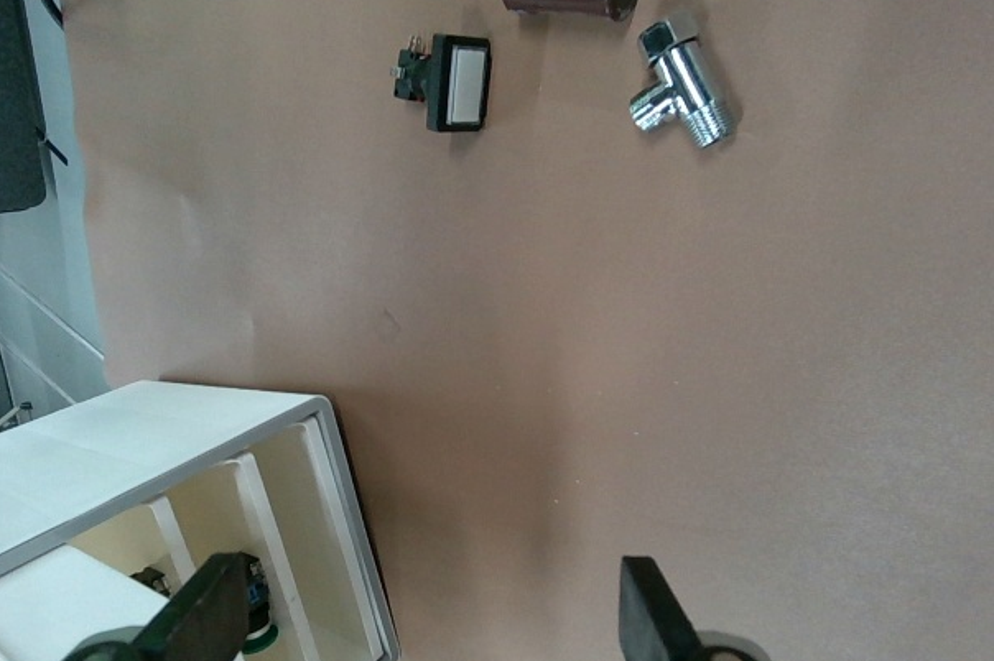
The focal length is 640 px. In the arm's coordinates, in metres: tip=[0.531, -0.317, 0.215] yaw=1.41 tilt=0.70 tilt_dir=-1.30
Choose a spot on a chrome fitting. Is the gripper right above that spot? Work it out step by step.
Chrome fitting: pixel (682, 96)
Where the gripper would land: (713, 345)
Error right in the image ≈ -0.021 m
Error up in the image ≈ 0.120 m
Image right, in the arm's axes = (cos(yaw), sin(yaw)) = (cos(1.41), sin(1.41)) = (0.160, 0.987)
Image up, in the arm's axes = (-sin(yaw), cos(yaw)) = (-0.987, 0.160)
Move = error right · image right + error up · image up = -0.021 · (0.160, 0.987) + 0.120 · (-0.987, 0.160) = (-0.122, -0.002) m
Goal = tip + move = (0.531, -0.317) + (-0.122, -0.002) = (0.409, -0.319) m
Length of the move = √((-0.122)² + (-0.002)²) = 0.122 m
Lined up (within 0.02 m)? 0.122 ≥ 0.02, so no
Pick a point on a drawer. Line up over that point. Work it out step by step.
Drawer: pixel (329, 510)
Where the gripper would land: (713, 345)
Error right in the image ≈ -0.300 m
Error up in the image ≈ -0.209 m
Image right, in the arm's axes = (cos(yaw), sin(yaw)) = (cos(1.41), sin(1.41)) = (0.160, 0.987)
Image up, in the arm's axes = (-sin(yaw), cos(yaw)) = (-0.987, 0.160)
Move = error right · image right + error up · image up = -0.300 · (0.160, 0.987) + (-0.209) · (-0.987, 0.160) = (0.158, -0.330) m
Goal = tip + move = (0.531, -0.317) + (0.158, -0.330) = (0.689, -0.647) m
Length of the move = √(0.158² + (-0.330)²) = 0.366 m
Lined up before the move (within 0.02 m)? 0.366 ≥ 0.02, so no
